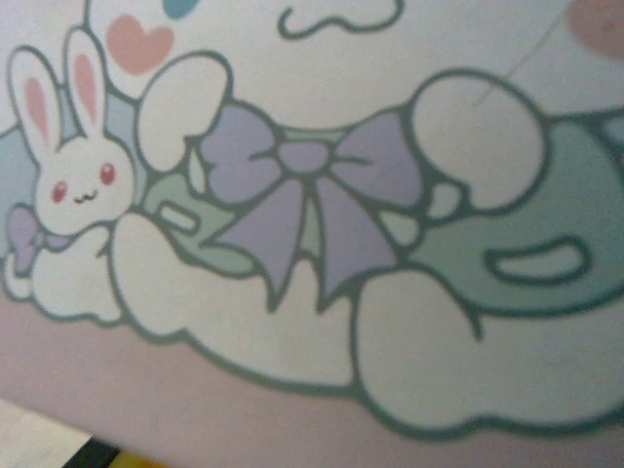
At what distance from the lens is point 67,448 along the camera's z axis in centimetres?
21.0
